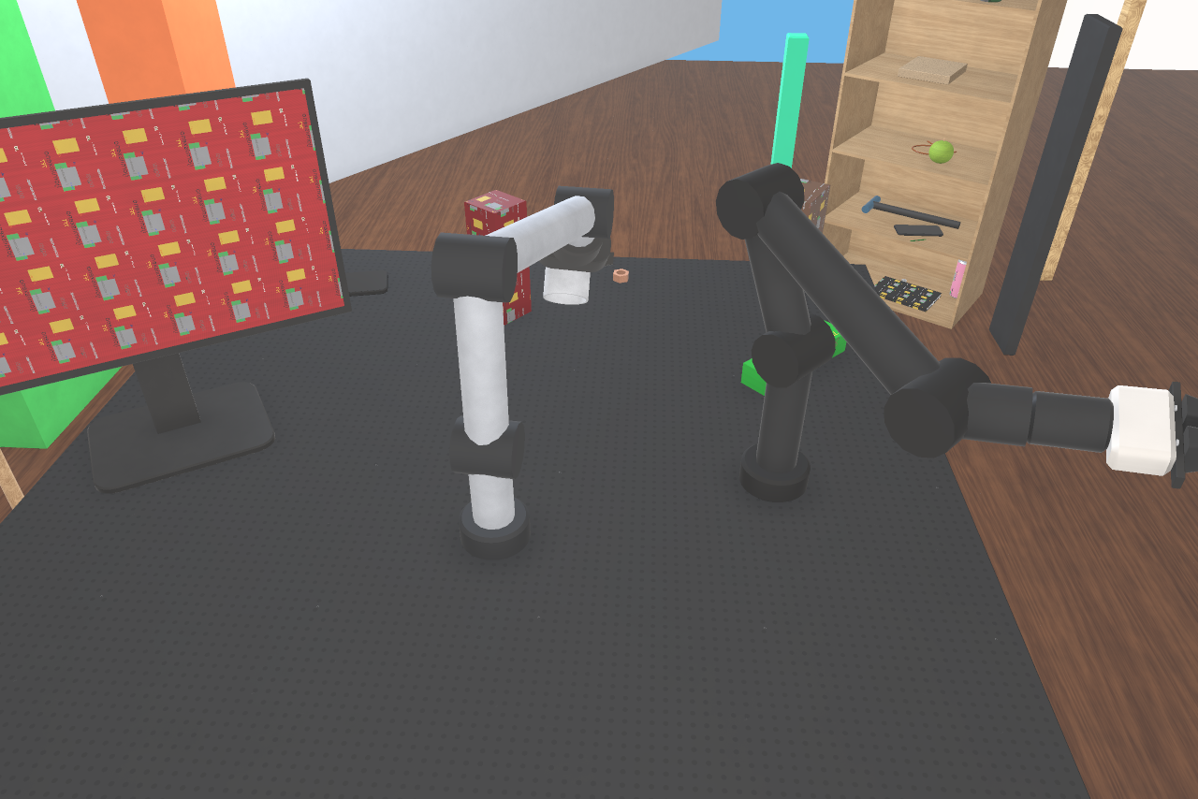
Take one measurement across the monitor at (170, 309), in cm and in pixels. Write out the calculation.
Physical size ≈ 45.1 cm
Edge pixels: (143, 99), (191, 471)
Size in pixels = sqrt((191 - 143)^2 + (471 - 99)^2) = 375 px
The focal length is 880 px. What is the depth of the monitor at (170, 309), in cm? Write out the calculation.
Depth = focal length * physical size / size in pixels = 880 * 45.1 / 375 = 105.8 cm
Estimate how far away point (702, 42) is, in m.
5.82
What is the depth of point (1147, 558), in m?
2.01
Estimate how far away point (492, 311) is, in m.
0.84
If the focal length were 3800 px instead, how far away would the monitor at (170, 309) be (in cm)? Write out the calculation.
Depth = focal length * physical size / size in pixels = 3800 * 45.1 / 375 = 457.0 cm
